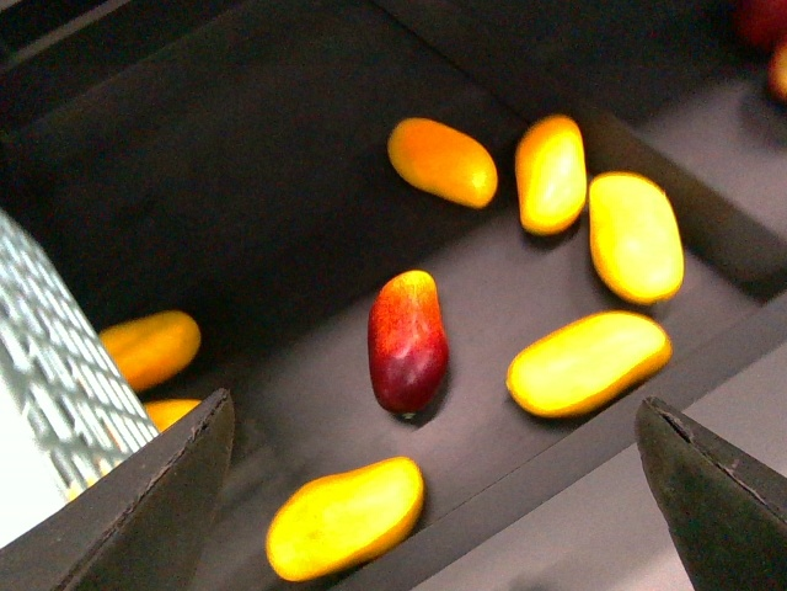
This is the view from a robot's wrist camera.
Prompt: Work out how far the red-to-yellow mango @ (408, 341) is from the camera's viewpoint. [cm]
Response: 36.1

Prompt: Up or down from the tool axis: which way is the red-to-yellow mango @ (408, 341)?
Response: down

